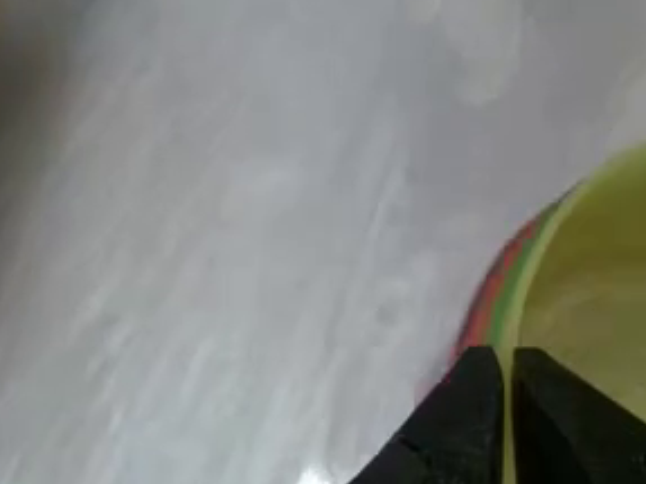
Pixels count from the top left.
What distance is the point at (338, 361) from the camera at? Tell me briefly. About 22.5 centimetres.
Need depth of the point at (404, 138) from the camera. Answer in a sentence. It's roughly 24.6 centimetres from the lens.
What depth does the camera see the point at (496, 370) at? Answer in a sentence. The point at (496, 370) sits about 9.3 centimetres away.
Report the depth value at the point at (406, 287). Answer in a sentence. I'd say 22.8 centimetres.
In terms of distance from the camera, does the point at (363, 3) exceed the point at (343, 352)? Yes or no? Yes
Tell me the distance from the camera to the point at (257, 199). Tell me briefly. Roughly 25.1 centimetres.
